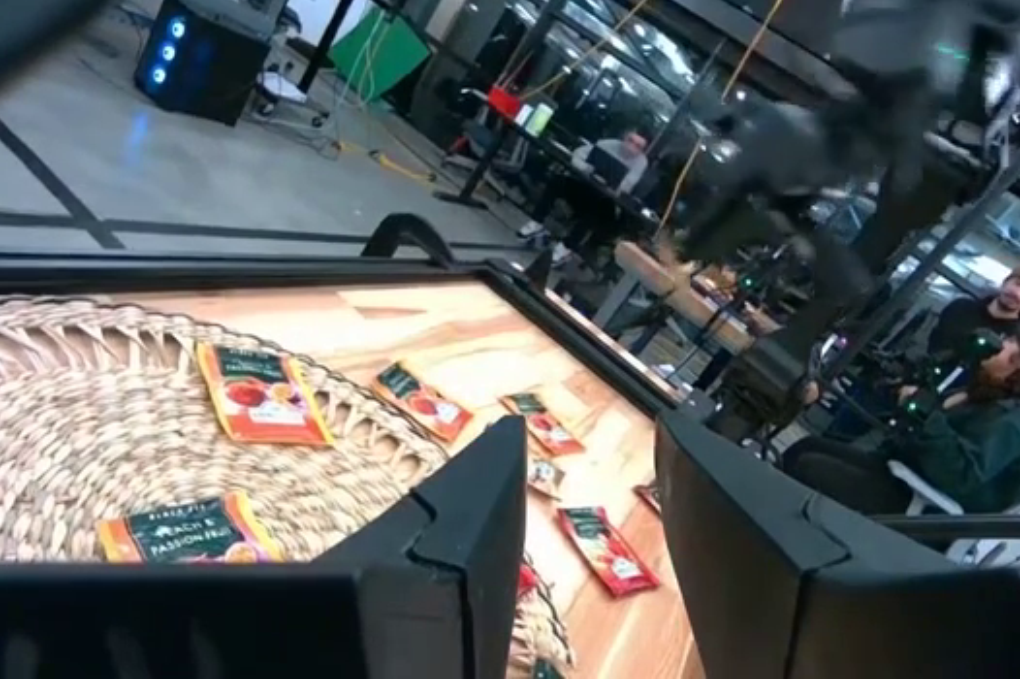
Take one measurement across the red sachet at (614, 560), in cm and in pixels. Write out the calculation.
Physical size ≈ 7.3 cm
Opposite edges: (573, 509), (638, 591)
Apparent size = √((638 − 573)² + (591 − 509)²) = 105 px
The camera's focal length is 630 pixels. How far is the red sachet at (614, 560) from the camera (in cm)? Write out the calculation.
Depth = focal length × physical size / apparent size = 630 × 7.3 / 105 = 43.8 cm
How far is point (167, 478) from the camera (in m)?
0.28
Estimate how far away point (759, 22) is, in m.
3.46
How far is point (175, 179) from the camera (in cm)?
248.5
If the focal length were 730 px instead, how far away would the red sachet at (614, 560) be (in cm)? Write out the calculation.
Depth = focal length × physical size / apparent size = 730 × 7.3 / 105 = 50.8 cm
